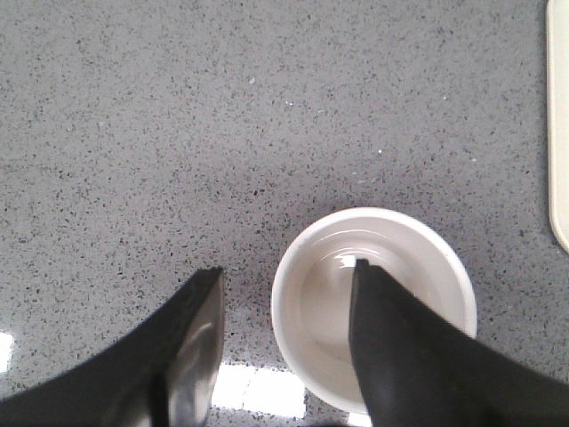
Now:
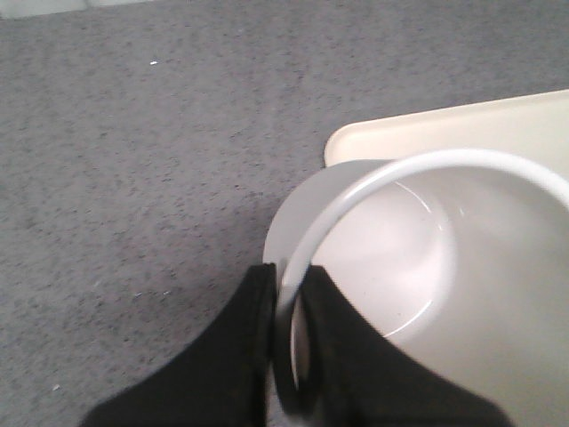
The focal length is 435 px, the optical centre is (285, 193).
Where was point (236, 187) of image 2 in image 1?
[424, 17]
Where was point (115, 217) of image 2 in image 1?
[280, 18]
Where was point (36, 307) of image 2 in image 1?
[185, 88]
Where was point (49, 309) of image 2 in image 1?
[196, 93]
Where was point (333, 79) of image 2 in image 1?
out of view
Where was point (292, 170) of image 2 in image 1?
[499, 12]
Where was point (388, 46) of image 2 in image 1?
out of view
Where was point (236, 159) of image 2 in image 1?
out of view
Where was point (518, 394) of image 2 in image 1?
out of view
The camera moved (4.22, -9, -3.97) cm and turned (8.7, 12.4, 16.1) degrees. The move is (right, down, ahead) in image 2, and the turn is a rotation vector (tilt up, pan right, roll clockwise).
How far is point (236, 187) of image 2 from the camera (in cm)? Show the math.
Same point in image 1: (424, 17)
Lens distortion: small
Without the rotation = (424, 17) rotated by (-8.7, -12.4, -16.1) degrees = (282, 78)
Disparity in y = 78 - 187 = -109 px
Pixels from centre = 78 - 193 = -115 px
Depth = (focal length × move down - pixels from centre × move ahead) / disparity = (435 × (-9) - (-115) × (-3.97)) / (-109) = (-3915 - 456.55) / (-109) = -4371.55 / (-109) = 40.1 cm
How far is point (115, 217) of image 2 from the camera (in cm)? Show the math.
Same point in image 1: (280, 18)
Lens distortion: small
Without the rotation = (280, 18) rotated by (-8.7, -12.4, -16.1) degrees = (148, 106)
Disparity in y = 106 - 217 = -111 px
Pixels from centre = 106 - 193 = -87 px
Depth = (focal length × move down - pixels from centre × move ahead) / disparity = (435 × (-9) - (-87) × (-3.97)) / (-111) = (-3915 - 345.39) / (-111) = -4260.39 / (-111) = 38.4 cm
